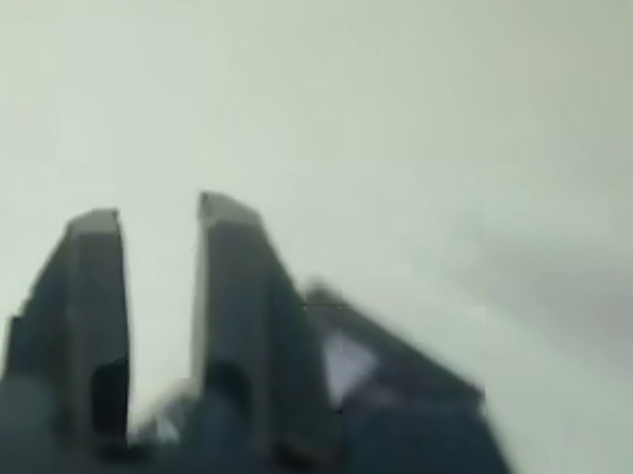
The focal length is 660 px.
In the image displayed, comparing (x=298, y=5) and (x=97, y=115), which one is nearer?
(x=97, y=115)

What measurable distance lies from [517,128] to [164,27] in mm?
182

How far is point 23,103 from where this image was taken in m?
0.289

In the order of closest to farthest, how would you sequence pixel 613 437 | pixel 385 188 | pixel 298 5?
pixel 613 437 < pixel 385 188 < pixel 298 5

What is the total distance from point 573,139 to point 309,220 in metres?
0.126

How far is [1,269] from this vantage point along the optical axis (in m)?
0.215

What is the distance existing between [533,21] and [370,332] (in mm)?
261

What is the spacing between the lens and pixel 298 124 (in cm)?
30.1

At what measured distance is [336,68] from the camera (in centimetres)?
33.9

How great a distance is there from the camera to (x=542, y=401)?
20.8 cm

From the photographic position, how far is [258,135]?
0.958ft

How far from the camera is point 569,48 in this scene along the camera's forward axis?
0.371m

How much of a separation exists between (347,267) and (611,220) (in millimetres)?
103

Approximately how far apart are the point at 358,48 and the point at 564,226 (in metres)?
0.144

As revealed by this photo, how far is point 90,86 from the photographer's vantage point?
0.305 metres

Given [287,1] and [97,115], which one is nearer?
[97,115]

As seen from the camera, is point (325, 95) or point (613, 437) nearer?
point (613, 437)

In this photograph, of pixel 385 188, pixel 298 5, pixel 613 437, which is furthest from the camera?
pixel 298 5

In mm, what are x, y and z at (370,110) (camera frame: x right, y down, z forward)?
(23, -57, 315)

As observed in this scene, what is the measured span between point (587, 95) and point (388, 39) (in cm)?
9.5

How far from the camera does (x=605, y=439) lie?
201 mm

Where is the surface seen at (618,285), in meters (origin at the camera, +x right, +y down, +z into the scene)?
(0.098, 0.017, 0.249)

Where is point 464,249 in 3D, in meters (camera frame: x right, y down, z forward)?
(0.051, 0.005, 0.254)
